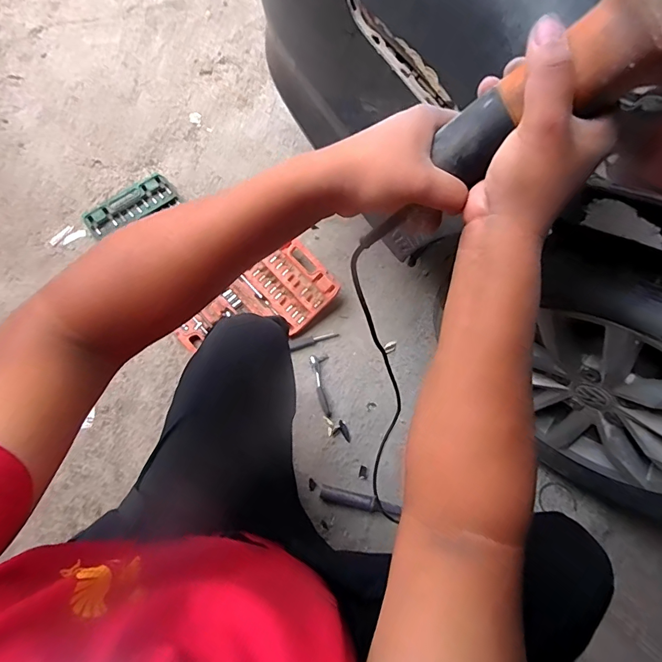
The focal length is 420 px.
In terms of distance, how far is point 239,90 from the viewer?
1.354 m

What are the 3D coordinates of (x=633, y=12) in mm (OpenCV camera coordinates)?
(176, -185, 243)

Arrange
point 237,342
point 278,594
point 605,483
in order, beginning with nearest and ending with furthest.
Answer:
point 278,594 → point 237,342 → point 605,483

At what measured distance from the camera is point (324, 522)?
0.932 metres

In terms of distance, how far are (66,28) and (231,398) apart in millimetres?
1616

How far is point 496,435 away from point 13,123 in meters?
1.634

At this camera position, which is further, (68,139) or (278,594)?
(68,139)

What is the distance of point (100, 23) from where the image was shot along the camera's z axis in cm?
147.0

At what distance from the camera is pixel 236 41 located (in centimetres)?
142.8

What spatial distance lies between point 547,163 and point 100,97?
4.995ft

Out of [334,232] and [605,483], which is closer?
[605,483]

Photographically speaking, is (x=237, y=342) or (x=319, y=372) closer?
(x=237, y=342)

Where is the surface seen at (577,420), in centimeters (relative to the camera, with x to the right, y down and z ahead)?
(46.9, 17.0, 79.3)

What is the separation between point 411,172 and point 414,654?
12.88 inches

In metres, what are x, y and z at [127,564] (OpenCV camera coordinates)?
(-0.138, 0.159, 0.283)

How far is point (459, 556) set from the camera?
1.024ft

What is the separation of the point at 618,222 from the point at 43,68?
1729 millimetres

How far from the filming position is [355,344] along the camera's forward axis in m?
1.078

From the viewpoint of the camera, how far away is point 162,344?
1050mm

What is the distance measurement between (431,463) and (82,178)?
1315 millimetres

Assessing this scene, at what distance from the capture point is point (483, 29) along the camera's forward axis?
41.6 cm

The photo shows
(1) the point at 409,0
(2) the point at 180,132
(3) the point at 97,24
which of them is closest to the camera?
(1) the point at 409,0

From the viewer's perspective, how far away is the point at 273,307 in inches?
41.95
